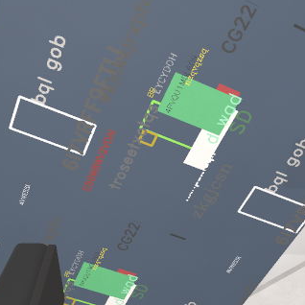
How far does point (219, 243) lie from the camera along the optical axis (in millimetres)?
175

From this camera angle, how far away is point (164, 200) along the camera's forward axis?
16.4cm

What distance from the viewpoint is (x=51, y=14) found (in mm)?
131

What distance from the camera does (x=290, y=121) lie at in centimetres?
14.8

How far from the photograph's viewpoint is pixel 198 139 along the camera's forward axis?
0.15m

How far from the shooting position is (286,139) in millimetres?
152

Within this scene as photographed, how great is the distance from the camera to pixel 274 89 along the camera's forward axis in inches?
5.62

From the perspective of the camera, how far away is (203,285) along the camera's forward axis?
0.19 metres

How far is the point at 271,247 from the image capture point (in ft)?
0.58
